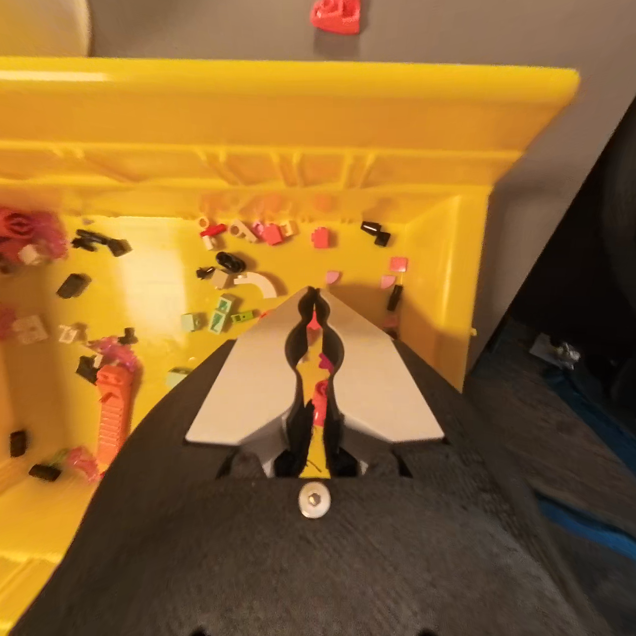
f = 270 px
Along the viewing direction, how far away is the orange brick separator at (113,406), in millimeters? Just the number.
175
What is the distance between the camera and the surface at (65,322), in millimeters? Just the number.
172
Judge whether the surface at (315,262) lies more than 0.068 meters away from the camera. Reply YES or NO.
YES.
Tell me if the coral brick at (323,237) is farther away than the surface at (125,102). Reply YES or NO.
YES.
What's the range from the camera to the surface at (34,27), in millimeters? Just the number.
126
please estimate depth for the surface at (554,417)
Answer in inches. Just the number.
35.2
